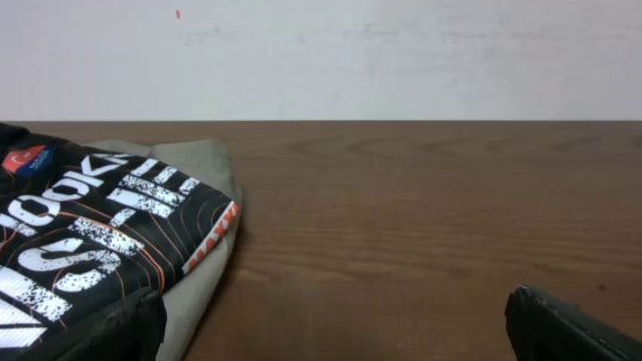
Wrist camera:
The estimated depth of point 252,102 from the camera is 603 millimeters.
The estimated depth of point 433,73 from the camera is 568 millimeters.
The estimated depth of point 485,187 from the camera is 437 millimeters.
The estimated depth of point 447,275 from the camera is 321 millimeters.
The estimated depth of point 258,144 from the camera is 546 millimeters.
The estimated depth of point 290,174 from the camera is 469 millimeters.
